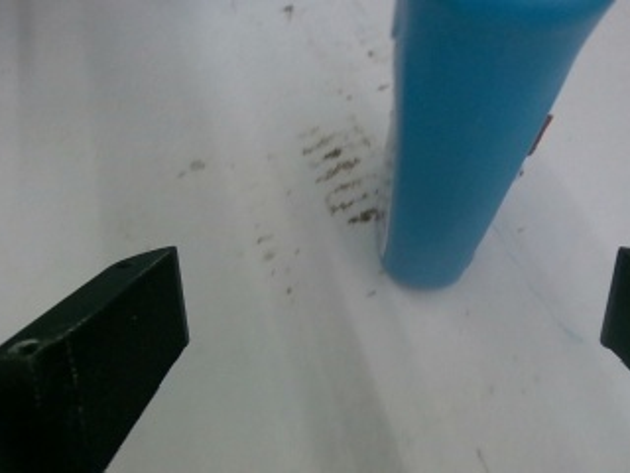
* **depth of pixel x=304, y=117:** 267 mm.
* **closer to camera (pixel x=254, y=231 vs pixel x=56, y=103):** Pixel x=254, y=231.
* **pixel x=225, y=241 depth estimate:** 233 mm.
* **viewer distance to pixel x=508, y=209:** 224 mm.
